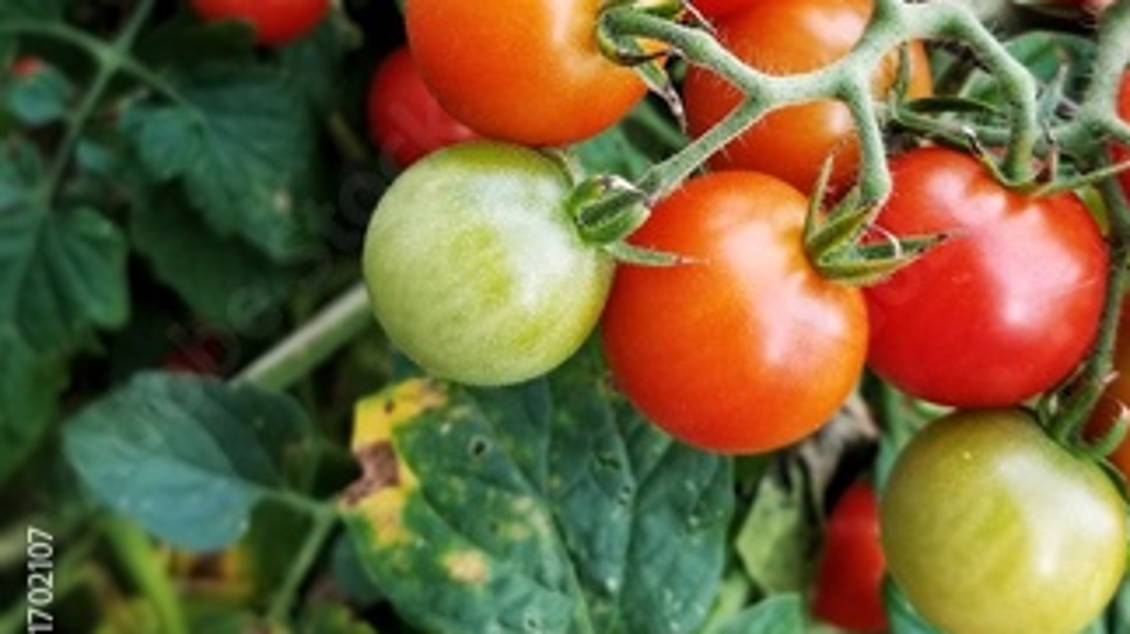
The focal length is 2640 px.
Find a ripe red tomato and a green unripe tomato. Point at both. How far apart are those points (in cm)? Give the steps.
Ripe red tomato: at (732, 320), depth ≈ 28.5 cm
Green unripe tomato: at (484, 264), depth ≈ 27.7 cm
Gap in the image plane ≈ 2.7 cm
Depth gap = 28.5 - 27.7 = 0.8 cm
Distance = sqrt(gap in the image plane^2 + depth gap^2) = sqrt(2.7^2 + 0.8^2) = 2.8 cm
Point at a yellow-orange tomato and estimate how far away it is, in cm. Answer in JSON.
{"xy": [788, 54], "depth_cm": 29.7}
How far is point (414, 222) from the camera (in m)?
0.281
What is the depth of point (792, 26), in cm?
29.9
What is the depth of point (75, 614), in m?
0.522
